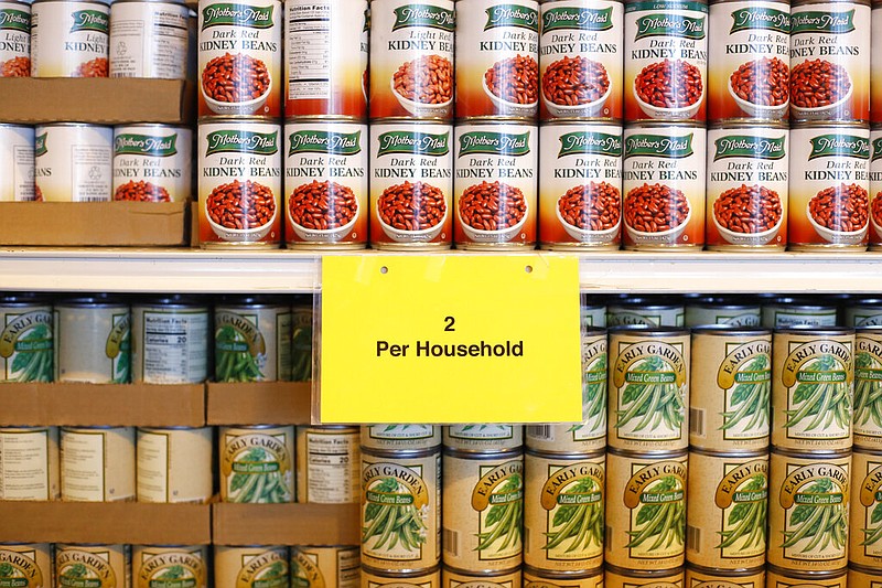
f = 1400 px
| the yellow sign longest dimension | 0.23 m |
